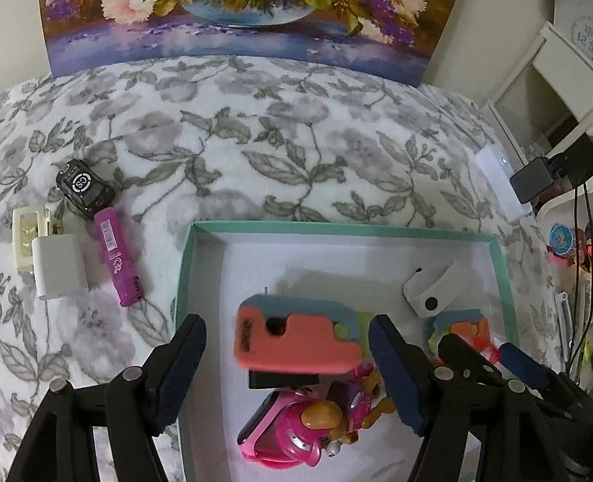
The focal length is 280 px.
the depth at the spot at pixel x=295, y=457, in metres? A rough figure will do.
about 0.12 meters

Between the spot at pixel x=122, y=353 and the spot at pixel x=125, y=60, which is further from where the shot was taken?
the spot at pixel x=125, y=60

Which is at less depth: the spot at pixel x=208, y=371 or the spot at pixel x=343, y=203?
the spot at pixel x=208, y=371

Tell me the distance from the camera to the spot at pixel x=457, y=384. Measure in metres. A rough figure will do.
about 0.06 meters

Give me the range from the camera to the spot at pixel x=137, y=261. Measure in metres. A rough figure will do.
about 0.18 meters

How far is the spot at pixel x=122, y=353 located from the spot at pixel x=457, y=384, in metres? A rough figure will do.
about 0.20 meters

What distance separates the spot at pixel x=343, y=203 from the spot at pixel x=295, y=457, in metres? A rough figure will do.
about 0.20 meters

